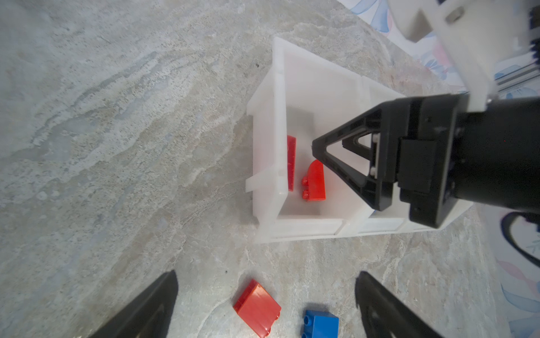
<question>Any small blue brick in view? Return a boolean.</question>
<answer>True</answer>
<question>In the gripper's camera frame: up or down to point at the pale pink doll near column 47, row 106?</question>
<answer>I don't see any pale pink doll in this image.</answer>
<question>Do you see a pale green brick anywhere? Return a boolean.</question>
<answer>False</answer>
